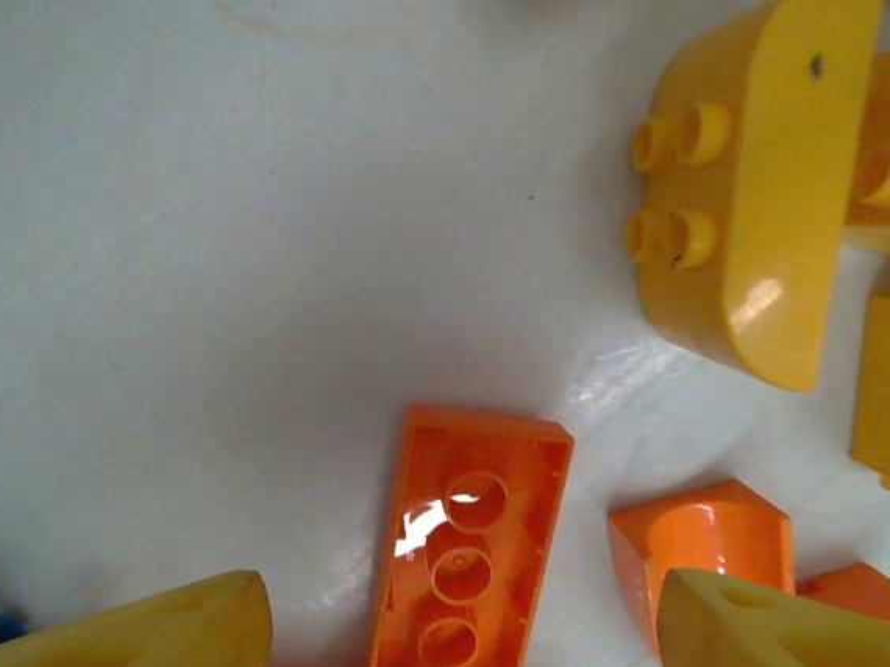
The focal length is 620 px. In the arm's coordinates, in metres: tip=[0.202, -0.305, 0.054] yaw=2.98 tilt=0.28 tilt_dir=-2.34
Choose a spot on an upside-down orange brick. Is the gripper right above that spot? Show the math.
Upside-down orange brick: pixel (466, 578)
Spot straight below the gripper: (441, 526)
Error right in the image: about 0.005 m
Error up in the image: about -0.012 m
Image right, in the arm's axes = (cos(yaw), sin(yaw)) = (cos(2.98), sin(2.98)) = (-0.987, 0.161)
Image up, in the arm's axes = (-sin(yaw), cos(yaw)) = (-0.161, -0.987)
Move = error right * image right + error up * image up = 0.005 * (-0.987, 0.161) + (-0.012) * (-0.161, -0.987) = (-0.003, 0.013) m
New position = tip + move = (0.202, -0.305) + (-0.003, 0.013) = (0.199, -0.292) m
Distance to move = sqrt((-0.003)^2 + 0.013^2) = 0.013 m
Lined up (within 0.02 m)? 0.013 < 0.02, so yes
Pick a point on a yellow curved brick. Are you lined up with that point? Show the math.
Yellow curved brick: pixel (742, 188)
Spot straight below the gripper: (441, 526)
Error right in the image: about 0.043 m
Error up in the image: about 0.061 m
Image right, in the arm's axes = (cos(yaw), sin(yaw)) = (cos(2.98), sin(2.98)) = (-0.987, 0.161)
Image up, in the arm's axes = (-sin(yaw), cos(yaw)) = (-0.161, -0.987)
Move = error right * image right + error up * image up = 0.043 * (-0.987, 0.161) + 0.061 * (-0.161, -0.987) = (-0.052, -0.053) m
New position = tip + move = (0.202, -0.305) + (-0.052, -0.053) = (0.150, -0.358) m
Distance to move = sqrt((-0.052)^2 + (-0.053)^2) = 0.074 m
Lined up (within 0.02 m)? 0.074 >= 0.02, so no
